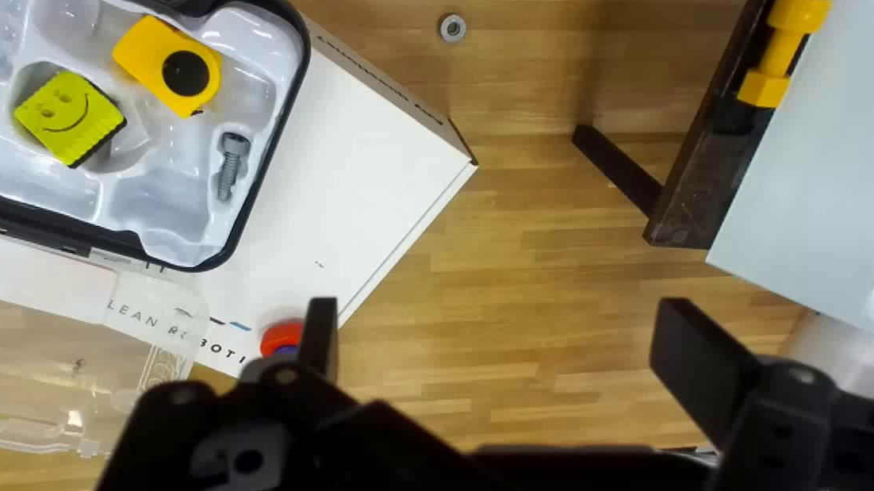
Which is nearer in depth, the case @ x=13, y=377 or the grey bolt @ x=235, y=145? the grey bolt
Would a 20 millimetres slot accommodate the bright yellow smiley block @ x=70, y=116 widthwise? no
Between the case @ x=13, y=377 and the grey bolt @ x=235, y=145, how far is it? 402 millimetres
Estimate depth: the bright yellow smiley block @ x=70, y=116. 403 millimetres
